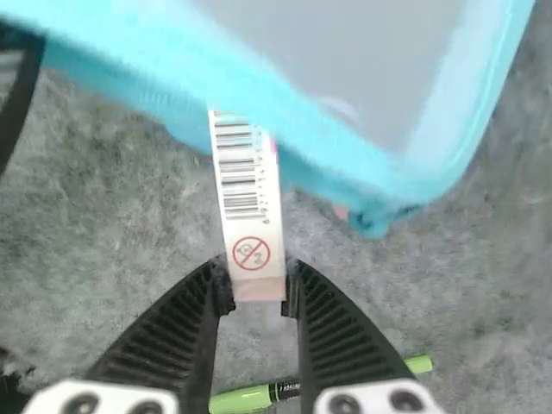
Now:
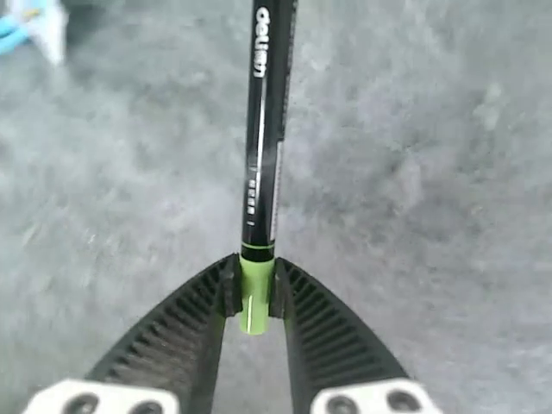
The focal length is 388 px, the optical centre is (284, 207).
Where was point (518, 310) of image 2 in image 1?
out of view
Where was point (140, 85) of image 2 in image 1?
[333, 213]
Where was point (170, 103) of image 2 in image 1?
[348, 233]
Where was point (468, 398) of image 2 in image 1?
out of view
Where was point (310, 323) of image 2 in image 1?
on the gripper
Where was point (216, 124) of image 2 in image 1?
[373, 259]
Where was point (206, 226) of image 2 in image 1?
hidden
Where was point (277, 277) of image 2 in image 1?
on the gripper
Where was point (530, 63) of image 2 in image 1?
out of view
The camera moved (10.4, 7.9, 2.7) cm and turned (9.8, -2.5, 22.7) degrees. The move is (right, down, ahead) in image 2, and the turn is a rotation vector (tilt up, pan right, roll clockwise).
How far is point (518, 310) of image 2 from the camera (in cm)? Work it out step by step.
Match in image 1: out of view, so can't triangulate
Depth by eye ~ 21.1 cm
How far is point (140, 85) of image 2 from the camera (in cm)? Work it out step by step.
Match in image 1: (333, 213)
Lens distortion: small
Corrected for the turn = (333, 213) rotated by (-9.8, 2.5, -22.7) degrees = (362, 255)
Shift in x = 362 - 140 = 222 px
Pixels from centre = 362 - 284 = 78 px
Depth = (focal length * move right - pixels from centre * move ahead) / shift = (388 * 10.4 - 78 * 2.7) / 222 = (4035.2 - 210.6) / 222 = 3824.6 / 222 = 17.2 cm
